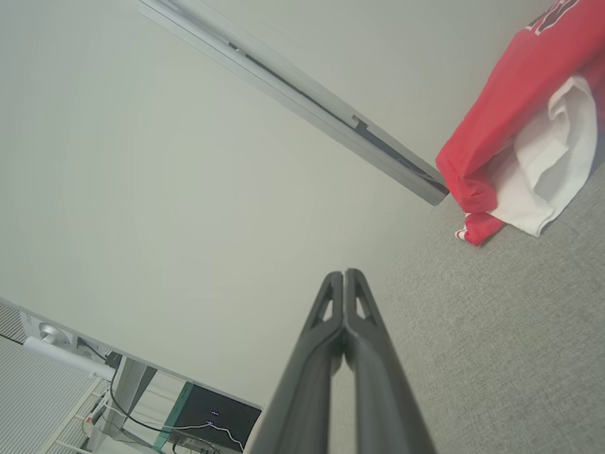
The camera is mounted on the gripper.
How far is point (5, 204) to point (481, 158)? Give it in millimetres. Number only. 1096
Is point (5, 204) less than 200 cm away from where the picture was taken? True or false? True.
